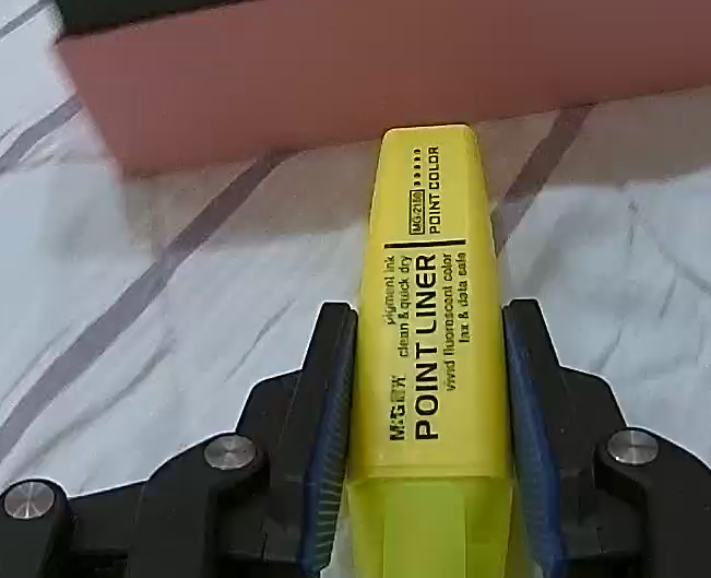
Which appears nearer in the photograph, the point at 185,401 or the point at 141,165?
the point at 185,401

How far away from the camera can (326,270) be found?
14.3cm

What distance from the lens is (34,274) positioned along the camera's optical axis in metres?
0.151

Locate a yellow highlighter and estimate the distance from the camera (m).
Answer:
(434, 304), 0.113 m

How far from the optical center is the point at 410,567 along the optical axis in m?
0.095

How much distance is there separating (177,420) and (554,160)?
101 millimetres

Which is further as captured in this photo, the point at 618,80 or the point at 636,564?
the point at 618,80

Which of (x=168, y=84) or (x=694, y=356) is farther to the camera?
(x=168, y=84)

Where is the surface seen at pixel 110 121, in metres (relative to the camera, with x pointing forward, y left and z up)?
(0.151, 0.059, 0.038)

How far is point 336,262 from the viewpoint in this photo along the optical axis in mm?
144

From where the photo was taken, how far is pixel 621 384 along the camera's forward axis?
12.1 centimetres

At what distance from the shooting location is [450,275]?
0.116 meters

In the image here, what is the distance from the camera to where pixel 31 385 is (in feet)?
0.444

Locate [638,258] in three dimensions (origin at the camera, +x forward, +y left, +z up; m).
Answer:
(0.134, -0.060, 0.005)

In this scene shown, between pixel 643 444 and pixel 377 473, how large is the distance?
0.127ft

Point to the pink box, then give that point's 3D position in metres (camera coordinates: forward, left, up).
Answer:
(526, 42), at (0.141, -0.039, 0.055)

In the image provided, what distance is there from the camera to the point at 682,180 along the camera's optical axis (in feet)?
0.470

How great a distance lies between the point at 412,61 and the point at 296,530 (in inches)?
4.18

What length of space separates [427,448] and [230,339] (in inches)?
2.13
